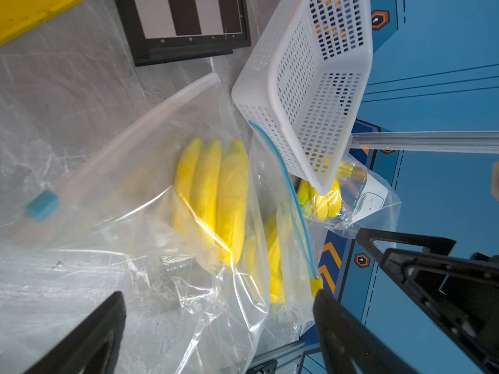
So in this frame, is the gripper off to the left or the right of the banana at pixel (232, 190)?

left

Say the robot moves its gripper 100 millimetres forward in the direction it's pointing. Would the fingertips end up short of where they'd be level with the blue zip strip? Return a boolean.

true

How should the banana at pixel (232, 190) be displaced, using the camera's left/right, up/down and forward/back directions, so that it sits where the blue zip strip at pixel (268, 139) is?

62 millimetres to the right / 74 millimetres up / 90 millimetres forward

